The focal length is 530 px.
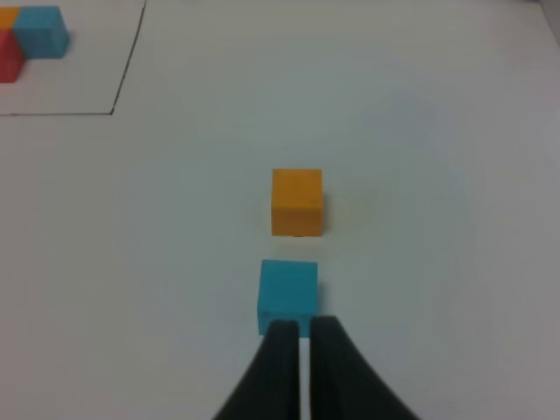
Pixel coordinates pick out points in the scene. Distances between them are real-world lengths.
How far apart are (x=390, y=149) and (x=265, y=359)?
429 mm

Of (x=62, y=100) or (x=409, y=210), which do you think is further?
(x=62, y=100)

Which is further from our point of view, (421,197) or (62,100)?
(62,100)

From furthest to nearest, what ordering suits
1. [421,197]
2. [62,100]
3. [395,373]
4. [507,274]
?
[62,100]
[421,197]
[507,274]
[395,373]

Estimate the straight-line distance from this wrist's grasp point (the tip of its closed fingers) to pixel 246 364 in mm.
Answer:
268

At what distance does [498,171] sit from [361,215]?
0.447 feet

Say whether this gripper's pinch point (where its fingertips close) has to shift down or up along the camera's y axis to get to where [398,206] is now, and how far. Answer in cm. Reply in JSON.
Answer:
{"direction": "up", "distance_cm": 3.4}

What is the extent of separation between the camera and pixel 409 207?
0.46 m

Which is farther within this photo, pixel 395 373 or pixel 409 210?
pixel 409 210

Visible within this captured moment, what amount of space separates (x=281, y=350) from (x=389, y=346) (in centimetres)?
30.3

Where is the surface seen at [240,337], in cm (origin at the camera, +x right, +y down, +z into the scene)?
(-3.0, 9.2, 38.7)

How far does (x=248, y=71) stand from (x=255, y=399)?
524 millimetres

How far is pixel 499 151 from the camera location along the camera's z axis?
501 millimetres

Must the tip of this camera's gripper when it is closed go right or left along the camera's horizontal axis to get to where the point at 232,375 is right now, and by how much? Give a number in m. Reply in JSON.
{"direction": "left", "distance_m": 0.037}

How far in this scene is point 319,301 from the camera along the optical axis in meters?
0.41

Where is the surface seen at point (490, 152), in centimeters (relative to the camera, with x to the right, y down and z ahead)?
(19.4, -5.4, 50.0)

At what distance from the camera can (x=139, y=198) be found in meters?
0.47

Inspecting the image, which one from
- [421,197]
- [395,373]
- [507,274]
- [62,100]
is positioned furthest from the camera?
[62,100]

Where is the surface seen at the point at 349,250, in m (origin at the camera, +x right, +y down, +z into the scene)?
(0.055, 0.033, 0.434)

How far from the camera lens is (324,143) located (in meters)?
0.51

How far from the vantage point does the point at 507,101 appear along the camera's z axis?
54.5 centimetres

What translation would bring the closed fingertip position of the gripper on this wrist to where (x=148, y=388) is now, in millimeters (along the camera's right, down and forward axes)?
(-93, 90, 244)

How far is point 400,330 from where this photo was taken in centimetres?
39.1

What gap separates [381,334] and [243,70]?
1.070 ft

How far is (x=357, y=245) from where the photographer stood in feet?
1.44

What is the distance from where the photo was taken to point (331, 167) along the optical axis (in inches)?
19.30

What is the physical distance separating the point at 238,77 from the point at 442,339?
339mm
